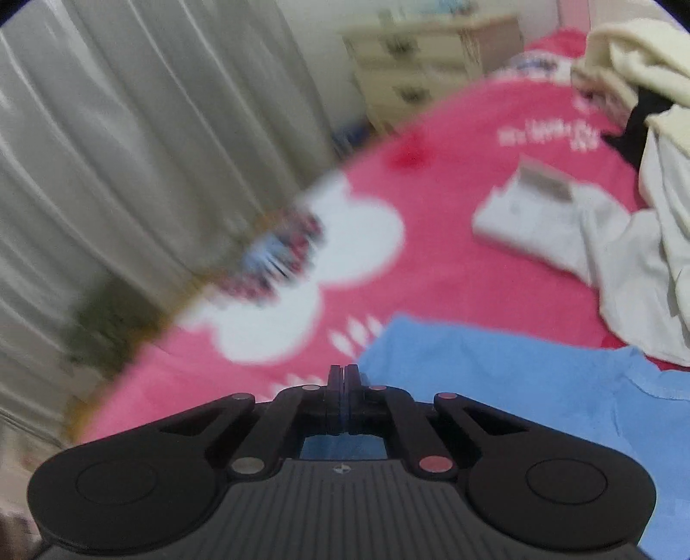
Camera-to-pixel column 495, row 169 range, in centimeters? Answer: 27.4
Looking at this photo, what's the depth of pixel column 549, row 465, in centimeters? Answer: 5.1
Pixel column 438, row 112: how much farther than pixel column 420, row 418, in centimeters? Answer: 29.7
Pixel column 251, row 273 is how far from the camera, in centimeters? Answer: 29.4
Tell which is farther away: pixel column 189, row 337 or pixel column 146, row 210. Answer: pixel column 146, row 210
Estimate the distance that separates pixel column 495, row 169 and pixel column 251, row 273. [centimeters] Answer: 25.7
